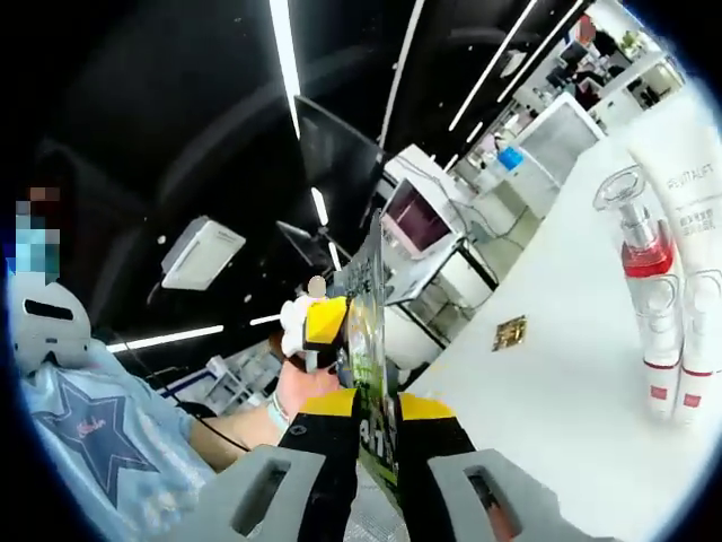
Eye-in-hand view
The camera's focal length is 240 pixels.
**I'm trying to figure out if pixel (557, 296) or pixel (212, 253) is closer to the camera. Which?
[a] pixel (212, 253)
[b] pixel (557, 296)**
b

**I'm trying to figure out if pixel (425, 114) or pixel (245, 137) is closer to the camera. Which?
[a] pixel (245, 137)
[b] pixel (425, 114)**
a

**I'm trying to figure out if pixel (519, 328) or pixel (475, 232) is closer to the camera. Which?
[a] pixel (519, 328)
[b] pixel (475, 232)**
a

**Give me the depth of pixel (390, 116).
[a] 2.96 meters
[b] 1.97 meters
[c] 4.45 meters
[d] 1.31 meters**
a

**Based on this photo, what's the distance between pixel (212, 253) and pixel (557, 296)?
[a] 2.74 meters
[b] 0.47 meters
[c] 1.52 meters
[d] 0.85 meters**
a

**Give an estimate of the distance between pixel (390, 116) and pixel (475, 232).
[a] 2.19 meters
[b] 0.74 meters
[c] 1.06 meters
[d] 1.53 meters**
a

